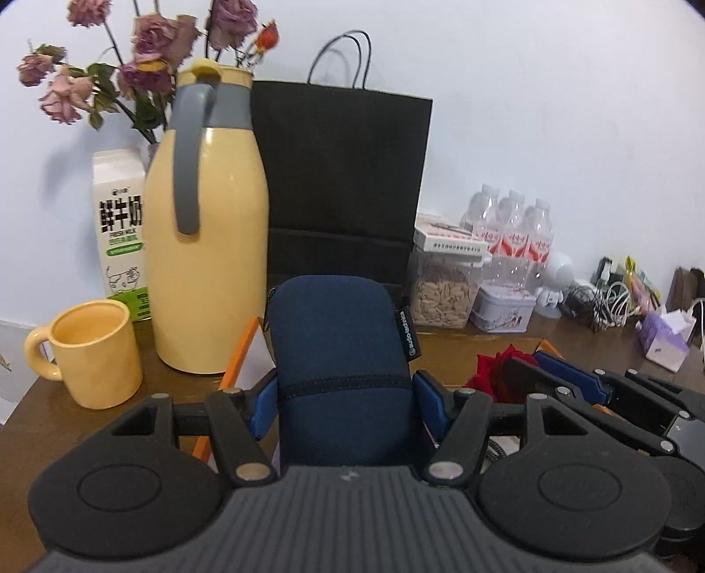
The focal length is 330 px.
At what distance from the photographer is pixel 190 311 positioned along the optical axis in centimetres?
29.1

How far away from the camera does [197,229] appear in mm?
254

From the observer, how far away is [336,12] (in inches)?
15.31

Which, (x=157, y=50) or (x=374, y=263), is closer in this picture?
(x=157, y=50)

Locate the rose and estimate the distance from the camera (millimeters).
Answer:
(498, 366), 185 millimeters

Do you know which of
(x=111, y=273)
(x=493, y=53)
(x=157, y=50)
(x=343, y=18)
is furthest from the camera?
(x=493, y=53)

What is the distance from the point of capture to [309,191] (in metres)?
0.41

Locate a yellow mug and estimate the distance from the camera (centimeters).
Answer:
(95,353), 22.3 centimeters

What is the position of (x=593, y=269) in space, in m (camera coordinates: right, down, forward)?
(0.599, -0.064, 0.651)

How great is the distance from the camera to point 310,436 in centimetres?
11.4

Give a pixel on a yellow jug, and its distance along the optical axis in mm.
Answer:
(207, 247), 273 mm

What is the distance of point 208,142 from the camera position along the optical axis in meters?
0.25

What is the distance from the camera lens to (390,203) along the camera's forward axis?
1.379 feet

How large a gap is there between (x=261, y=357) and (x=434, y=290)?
0.884 ft

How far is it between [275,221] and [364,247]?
12.5 centimetres

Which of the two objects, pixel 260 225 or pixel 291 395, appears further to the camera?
pixel 260 225

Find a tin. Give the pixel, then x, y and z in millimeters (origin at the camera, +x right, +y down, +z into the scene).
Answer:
(502, 309), at (243, 23, 487)

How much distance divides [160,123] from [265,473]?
0.45 metres

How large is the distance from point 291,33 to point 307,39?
2.9cm

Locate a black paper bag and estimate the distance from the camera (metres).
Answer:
(344,185), 0.412 metres

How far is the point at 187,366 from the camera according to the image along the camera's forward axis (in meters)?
0.31

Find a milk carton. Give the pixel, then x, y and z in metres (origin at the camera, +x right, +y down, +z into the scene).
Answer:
[121,229], at (-0.285, -0.081, 0.333)

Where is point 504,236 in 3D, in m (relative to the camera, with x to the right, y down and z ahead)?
(0.274, -0.105, 0.537)
